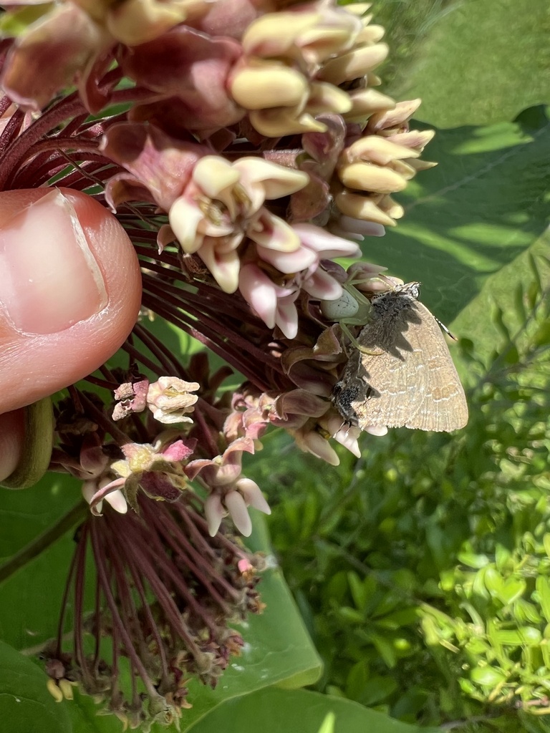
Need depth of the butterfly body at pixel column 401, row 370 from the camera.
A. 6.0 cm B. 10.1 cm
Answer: B
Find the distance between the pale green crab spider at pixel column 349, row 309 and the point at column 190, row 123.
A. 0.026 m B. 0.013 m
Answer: A
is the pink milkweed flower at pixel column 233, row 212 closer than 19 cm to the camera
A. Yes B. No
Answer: A
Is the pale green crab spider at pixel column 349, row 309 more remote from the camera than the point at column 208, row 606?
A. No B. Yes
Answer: A
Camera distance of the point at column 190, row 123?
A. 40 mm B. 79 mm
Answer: B
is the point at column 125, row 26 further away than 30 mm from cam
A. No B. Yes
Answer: B
